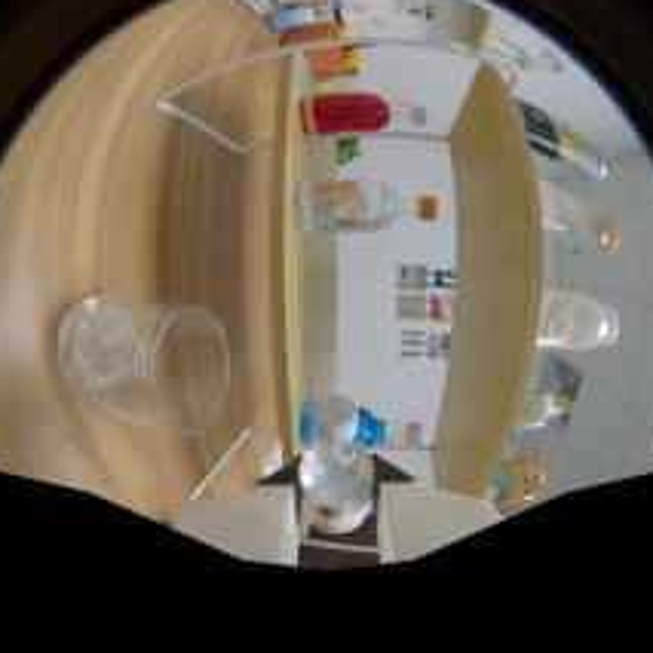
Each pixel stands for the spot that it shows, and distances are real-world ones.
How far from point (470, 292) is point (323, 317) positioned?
0.537 feet

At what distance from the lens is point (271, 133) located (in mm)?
438

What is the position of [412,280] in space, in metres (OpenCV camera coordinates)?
(0.636, -0.343, 1.900)

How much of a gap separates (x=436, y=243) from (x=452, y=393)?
5.833 feet

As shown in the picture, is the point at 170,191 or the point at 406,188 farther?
the point at 406,188

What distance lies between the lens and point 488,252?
0.204 metres

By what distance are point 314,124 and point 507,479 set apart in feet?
1.202

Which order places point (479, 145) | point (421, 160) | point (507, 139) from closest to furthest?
1. point (507, 139)
2. point (479, 145)
3. point (421, 160)

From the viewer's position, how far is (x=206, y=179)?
0.286m

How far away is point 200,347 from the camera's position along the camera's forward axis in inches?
5.55

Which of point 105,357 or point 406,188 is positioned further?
point 406,188

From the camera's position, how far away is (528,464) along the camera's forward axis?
0.632 feet

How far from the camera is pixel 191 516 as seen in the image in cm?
6.2

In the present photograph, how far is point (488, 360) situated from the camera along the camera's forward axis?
0.202 m

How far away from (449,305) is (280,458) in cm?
171.6

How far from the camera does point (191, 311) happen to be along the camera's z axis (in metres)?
0.114

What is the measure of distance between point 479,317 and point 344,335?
6.105ft

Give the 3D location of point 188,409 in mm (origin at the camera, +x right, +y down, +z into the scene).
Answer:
(-75, 45, 128)

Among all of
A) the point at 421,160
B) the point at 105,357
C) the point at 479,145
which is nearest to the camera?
the point at 105,357

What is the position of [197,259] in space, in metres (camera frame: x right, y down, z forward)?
(-0.159, -0.084, 0.297)

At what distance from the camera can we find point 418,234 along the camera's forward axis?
71.62 inches

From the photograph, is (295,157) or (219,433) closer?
(295,157)

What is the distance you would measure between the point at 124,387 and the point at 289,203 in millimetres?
143
